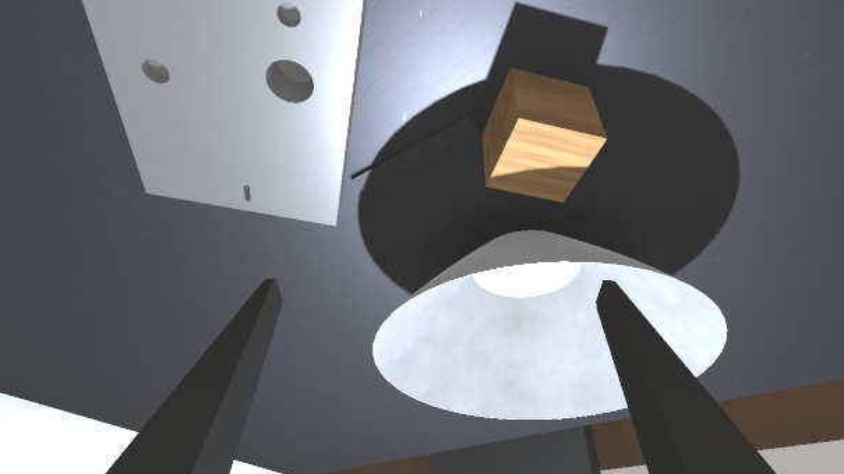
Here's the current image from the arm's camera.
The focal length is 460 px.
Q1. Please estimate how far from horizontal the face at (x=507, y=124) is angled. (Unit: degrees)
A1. 89 deg

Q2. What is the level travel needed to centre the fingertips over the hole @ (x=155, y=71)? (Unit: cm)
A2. 16 cm

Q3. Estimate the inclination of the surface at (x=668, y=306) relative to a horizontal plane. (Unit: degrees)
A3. 50 deg

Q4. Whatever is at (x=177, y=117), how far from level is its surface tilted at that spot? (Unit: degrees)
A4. 0 deg

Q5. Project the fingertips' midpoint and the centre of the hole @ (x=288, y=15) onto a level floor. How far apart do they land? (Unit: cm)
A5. 8 cm

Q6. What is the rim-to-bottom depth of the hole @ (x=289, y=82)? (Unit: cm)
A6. 2 cm

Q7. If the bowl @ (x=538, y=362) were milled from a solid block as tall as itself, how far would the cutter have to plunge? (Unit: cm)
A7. 9 cm

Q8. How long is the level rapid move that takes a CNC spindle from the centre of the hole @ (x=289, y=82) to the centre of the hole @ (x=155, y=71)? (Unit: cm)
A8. 7 cm

